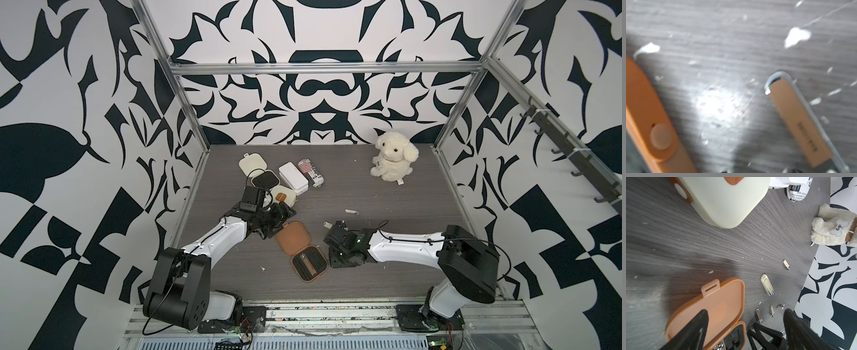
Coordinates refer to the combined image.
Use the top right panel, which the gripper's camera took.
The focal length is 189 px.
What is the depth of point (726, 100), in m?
0.094
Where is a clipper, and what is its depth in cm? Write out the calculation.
Position in the image: (805, 130)
Edge pixels: (797, 144), (822, 128)
Span in pixels = sqrt((822 - 797)^2 + (144 - 128)^2) = 30 px
Real span ≈ 1.4 cm
Depth = focal length * real span / span in pixels = 189 * 1.4 / 30 = 8.8 cm
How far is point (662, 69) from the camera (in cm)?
9.6
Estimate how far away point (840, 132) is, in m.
0.086
